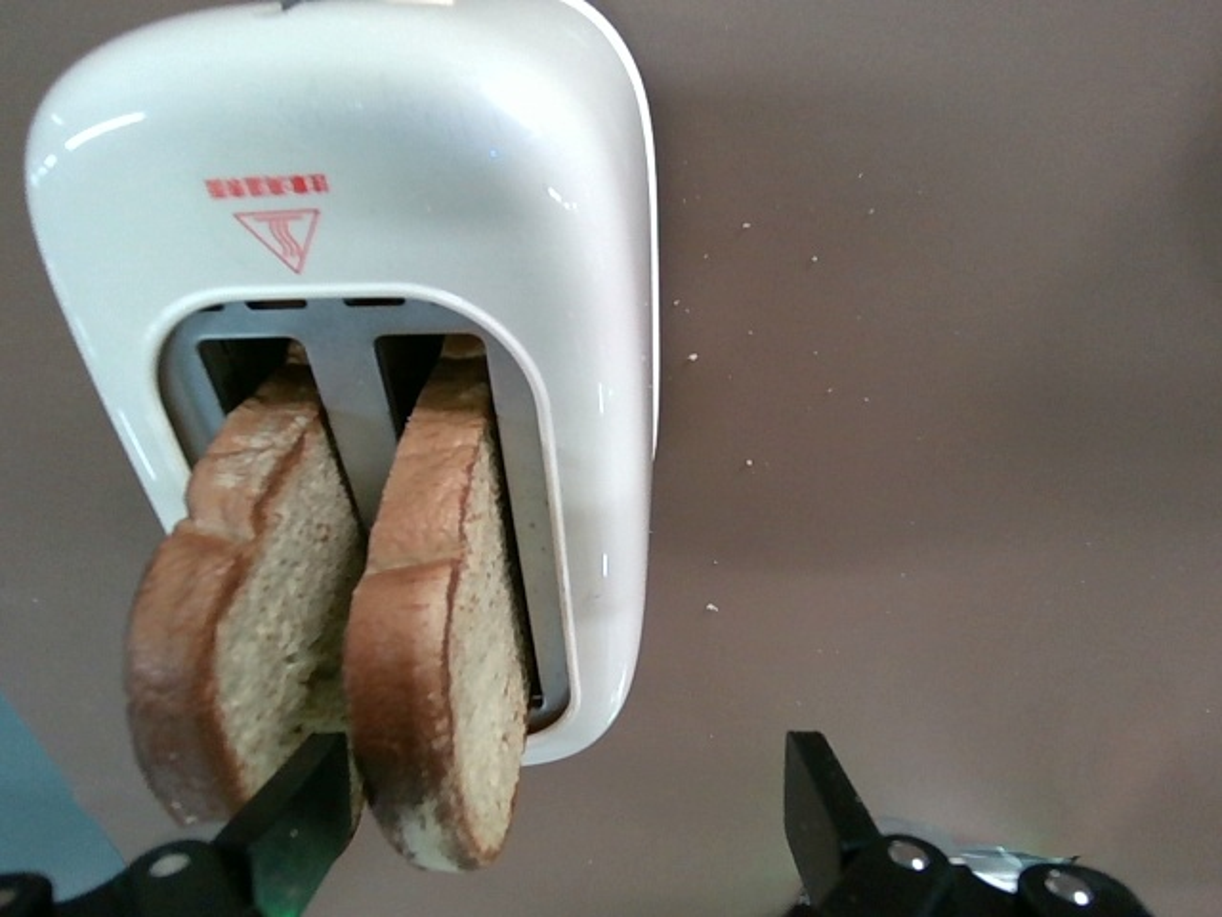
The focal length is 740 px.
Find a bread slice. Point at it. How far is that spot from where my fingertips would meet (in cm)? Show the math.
Where the fingertips would meet: pixel (570, 746), depth ≈ 16.4 cm
Bread slice: pixel (434, 658), depth ≈ 13.5 cm
Forward = object depth - fingertip depth = 13.5 - 16.4 = -2.9 cm
Right of the fingertips ≈ -2.3 cm
Down from the fingertips ≈ -2.7 cm
Total distance = √(forward² + right² + down²) = √((-2.9)² + (-2.3)² + (-2.7)²) = 4.6 cm
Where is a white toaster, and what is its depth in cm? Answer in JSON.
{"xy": [358, 180], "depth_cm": 14.0}
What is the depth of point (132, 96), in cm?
13.6
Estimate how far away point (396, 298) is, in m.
0.161
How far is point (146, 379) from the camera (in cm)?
16.7
